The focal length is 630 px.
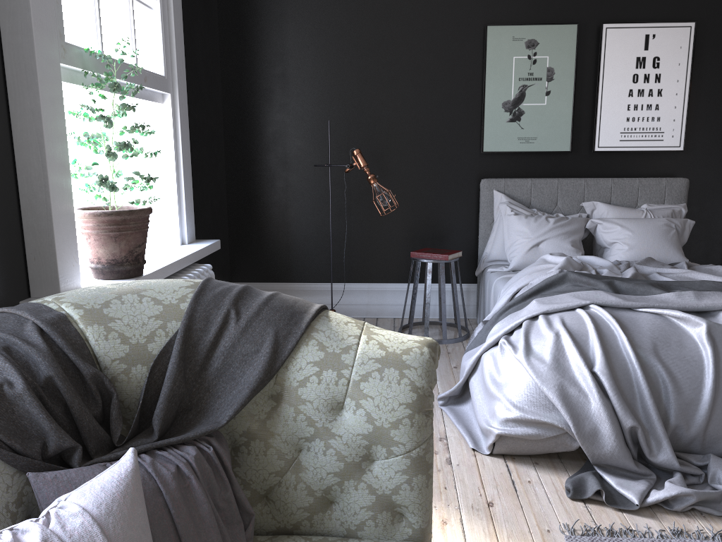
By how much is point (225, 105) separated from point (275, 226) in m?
1.16

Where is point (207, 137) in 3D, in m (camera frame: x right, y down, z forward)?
(-1.28, -1.22, 5.21)

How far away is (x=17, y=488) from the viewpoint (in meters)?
1.36

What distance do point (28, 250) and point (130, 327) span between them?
1269mm

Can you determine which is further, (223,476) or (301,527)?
(301,527)

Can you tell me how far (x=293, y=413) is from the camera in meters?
1.78

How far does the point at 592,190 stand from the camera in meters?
5.45

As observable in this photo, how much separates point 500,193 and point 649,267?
148 centimetres

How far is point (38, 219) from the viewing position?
261cm

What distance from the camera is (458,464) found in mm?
3101

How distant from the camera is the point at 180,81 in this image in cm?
413

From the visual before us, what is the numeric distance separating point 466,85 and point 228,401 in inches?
177

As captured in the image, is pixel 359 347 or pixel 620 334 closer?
pixel 359 347

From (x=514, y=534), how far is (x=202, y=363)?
1.54 m

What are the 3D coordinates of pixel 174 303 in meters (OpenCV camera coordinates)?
(-0.53, 0.06, 1.77)

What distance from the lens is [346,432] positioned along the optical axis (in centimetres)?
178

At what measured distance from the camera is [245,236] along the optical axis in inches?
231

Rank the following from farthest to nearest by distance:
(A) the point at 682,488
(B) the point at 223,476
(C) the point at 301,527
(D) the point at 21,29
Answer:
(A) the point at 682,488 > (D) the point at 21,29 > (C) the point at 301,527 > (B) the point at 223,476

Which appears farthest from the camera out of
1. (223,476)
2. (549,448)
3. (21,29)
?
(549,448)

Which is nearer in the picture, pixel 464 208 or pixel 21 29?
pixel 21 29

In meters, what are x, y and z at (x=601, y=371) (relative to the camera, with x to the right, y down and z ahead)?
(1.15, 0.42, 2.99)

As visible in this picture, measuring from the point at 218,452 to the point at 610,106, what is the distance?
4.95m

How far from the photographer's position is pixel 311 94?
557 centimetres
